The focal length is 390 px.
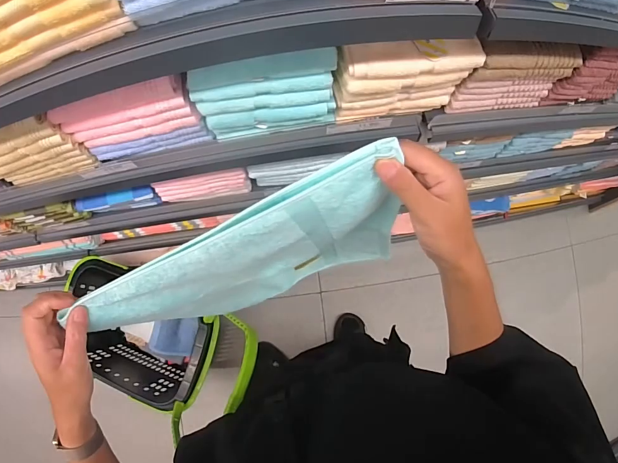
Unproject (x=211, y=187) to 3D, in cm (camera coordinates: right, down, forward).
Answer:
(-19.9, -9.0, 77.9)

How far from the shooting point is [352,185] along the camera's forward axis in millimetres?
301

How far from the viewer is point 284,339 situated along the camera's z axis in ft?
4.755

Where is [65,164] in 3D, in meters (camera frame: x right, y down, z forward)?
(-0.374, -0.106, 0.512)

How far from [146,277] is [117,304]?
0.168 feet

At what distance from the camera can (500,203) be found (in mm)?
1271

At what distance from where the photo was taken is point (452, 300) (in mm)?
351

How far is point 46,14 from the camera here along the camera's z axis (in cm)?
23.4

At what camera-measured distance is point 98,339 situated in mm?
1284

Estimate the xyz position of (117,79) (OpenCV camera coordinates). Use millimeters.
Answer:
(-201, -167, 358)

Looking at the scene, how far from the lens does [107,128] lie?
18.14 inches

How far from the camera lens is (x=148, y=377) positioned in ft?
3.662

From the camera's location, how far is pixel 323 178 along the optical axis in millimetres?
299

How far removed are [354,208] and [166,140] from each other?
337mm

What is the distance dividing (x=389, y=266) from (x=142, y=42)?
130.4 cm

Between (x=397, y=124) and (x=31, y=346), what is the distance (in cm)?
55.7
